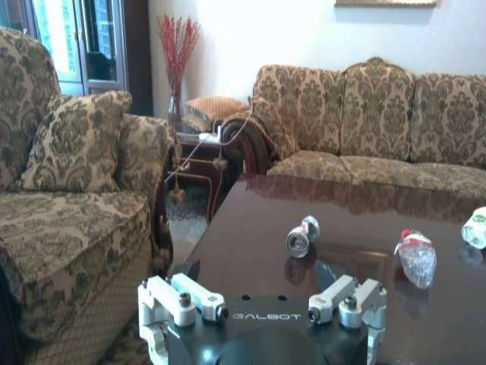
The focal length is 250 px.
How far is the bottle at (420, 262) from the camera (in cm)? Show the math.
Actual span: about 14.1 cm
Edge pixels: (404, 228), (431, 285)
Apparent span = sqrt((431 - 404)^2 + (285 - 228)^2) = 63 px
Distance = focal length * actual span / apparent span = 250 * 14.1 / 63 = 56.0 cm
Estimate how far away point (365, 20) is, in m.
2.12
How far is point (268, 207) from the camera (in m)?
0.84
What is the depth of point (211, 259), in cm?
56.0
